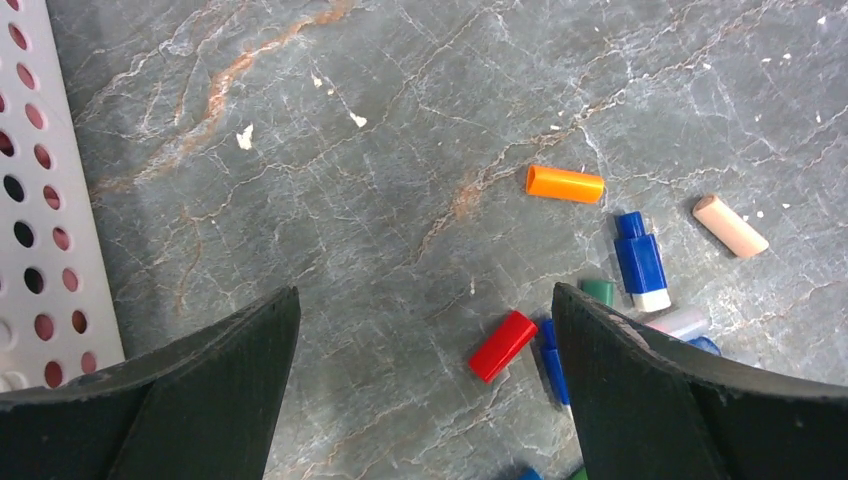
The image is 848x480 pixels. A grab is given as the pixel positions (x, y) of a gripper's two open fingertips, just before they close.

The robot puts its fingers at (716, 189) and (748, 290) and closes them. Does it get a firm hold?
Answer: No

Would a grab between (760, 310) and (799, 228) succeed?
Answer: No

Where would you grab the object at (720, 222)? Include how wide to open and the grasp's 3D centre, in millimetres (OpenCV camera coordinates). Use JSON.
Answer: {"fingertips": [[699, 254], [744, 201]], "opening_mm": 33, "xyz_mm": [129, -6, 190]}

